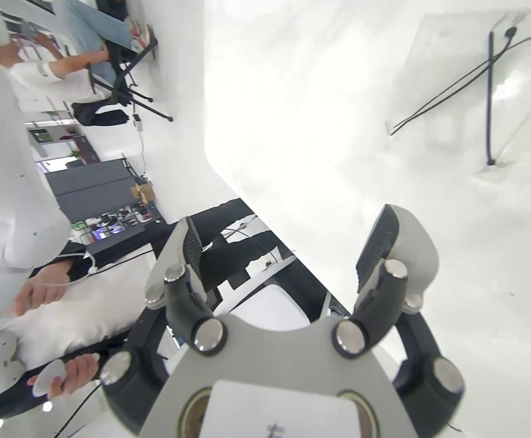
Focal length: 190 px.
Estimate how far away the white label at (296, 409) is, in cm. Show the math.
True size ≈ 3.5 cm
Endpoints: (207, 409), (356, 409)
Size in pixels = 356 - 207 = 149 px
Depth = focal length × true size / size in pixels = 190 × 3.5 / 149 = 4.5 cm
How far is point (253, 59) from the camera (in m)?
0.27
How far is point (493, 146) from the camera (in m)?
0.15
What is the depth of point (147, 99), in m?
2.13
